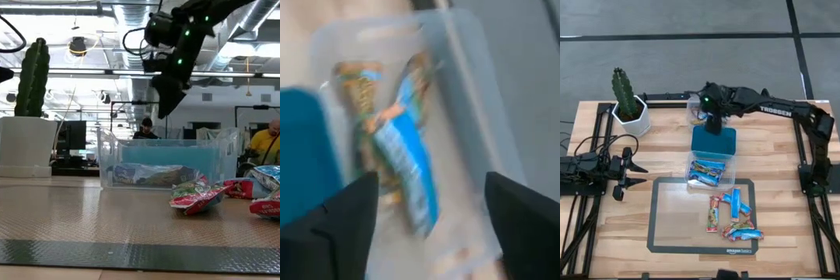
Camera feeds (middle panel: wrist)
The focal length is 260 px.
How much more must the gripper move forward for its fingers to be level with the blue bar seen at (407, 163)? 4.2 inches.
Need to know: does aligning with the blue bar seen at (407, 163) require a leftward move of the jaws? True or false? True.
